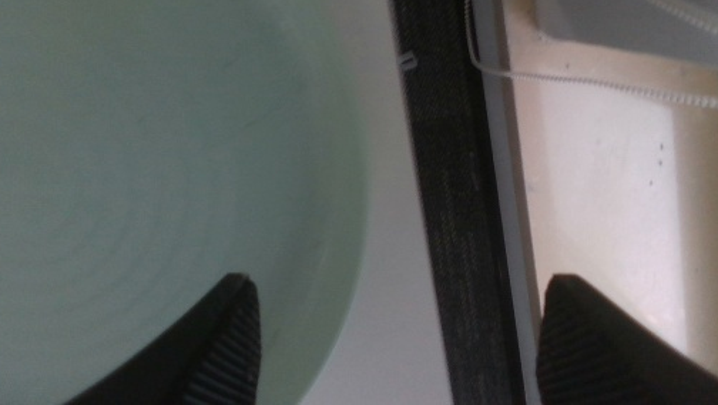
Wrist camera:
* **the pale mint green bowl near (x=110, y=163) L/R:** left
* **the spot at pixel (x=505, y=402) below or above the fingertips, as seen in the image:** below
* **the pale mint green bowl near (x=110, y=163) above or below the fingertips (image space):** above
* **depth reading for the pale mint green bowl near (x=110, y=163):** 17.5 cm
